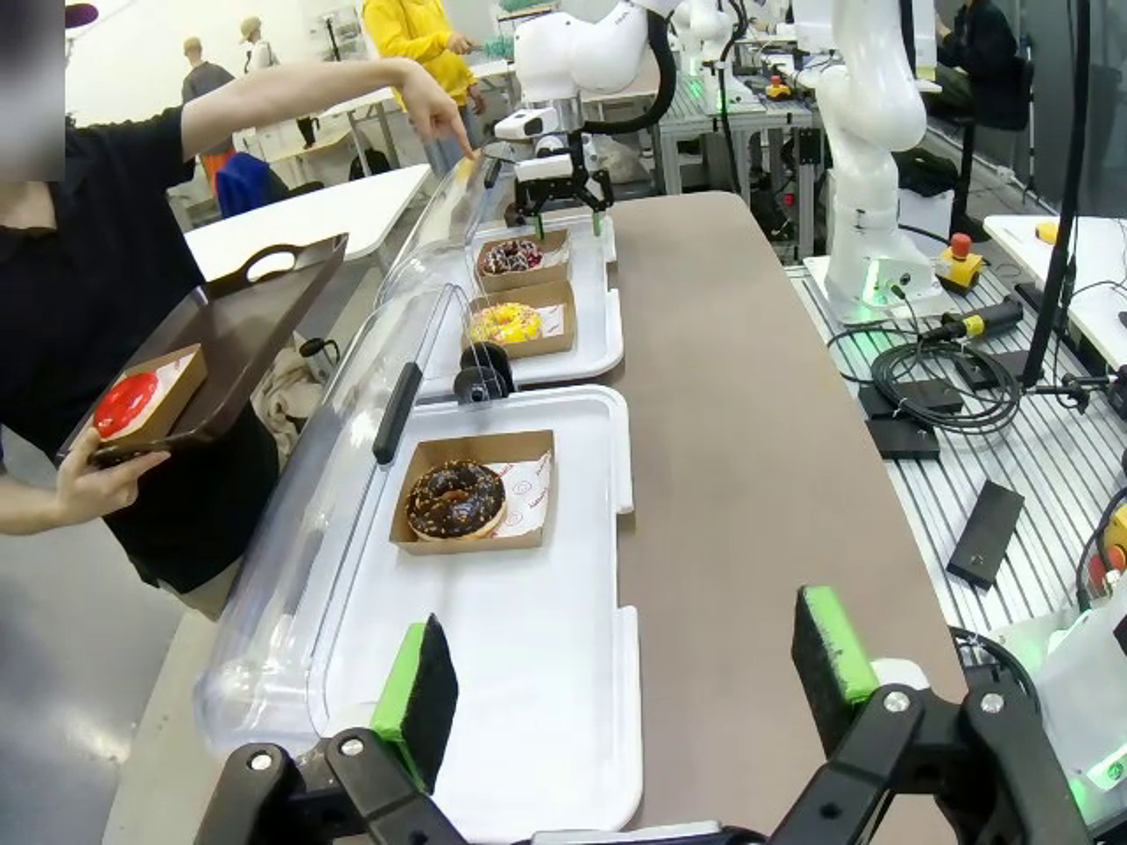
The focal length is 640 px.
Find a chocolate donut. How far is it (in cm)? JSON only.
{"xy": [455, 502], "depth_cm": 56.9}
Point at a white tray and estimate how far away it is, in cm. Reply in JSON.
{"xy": [546, 740], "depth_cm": 41.1}
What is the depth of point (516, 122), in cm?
82.2
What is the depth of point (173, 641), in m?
1.582
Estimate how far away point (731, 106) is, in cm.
213.9
